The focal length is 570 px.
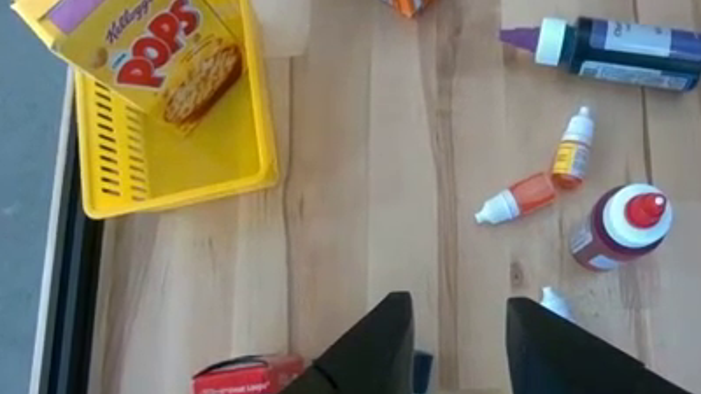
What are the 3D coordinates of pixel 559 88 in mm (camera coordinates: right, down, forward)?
(135, -70, 354)

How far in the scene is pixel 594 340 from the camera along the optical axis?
0.081 m

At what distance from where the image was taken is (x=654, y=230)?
0.233m

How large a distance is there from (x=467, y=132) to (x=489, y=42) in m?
0.063

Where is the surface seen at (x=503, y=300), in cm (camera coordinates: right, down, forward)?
(9.3, 6.2, 33.4)

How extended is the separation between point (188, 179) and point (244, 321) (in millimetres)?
102

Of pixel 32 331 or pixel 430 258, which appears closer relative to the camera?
pixel 430 258

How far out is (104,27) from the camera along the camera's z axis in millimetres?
298

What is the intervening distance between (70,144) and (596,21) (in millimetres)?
350

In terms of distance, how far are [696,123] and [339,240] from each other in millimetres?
234

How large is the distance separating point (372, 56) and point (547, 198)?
0.499ft

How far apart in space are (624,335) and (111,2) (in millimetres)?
327

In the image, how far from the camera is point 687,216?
1.049 ft

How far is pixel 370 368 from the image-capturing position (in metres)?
0.074

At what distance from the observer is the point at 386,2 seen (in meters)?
0.390

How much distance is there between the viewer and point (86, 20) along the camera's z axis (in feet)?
0.950

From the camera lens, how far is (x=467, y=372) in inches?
12.95

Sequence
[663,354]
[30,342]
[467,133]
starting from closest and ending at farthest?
1. [663,354]
2. [467,133]
3. [30,342]

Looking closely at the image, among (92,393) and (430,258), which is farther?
(92,393)

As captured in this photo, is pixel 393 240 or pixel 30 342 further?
pixel 30 342

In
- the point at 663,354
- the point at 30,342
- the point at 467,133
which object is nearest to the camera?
the point at 663,354

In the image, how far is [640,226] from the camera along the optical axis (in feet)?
0.766

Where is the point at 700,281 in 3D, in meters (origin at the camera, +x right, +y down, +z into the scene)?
(0.205, 0.049, 0.310)
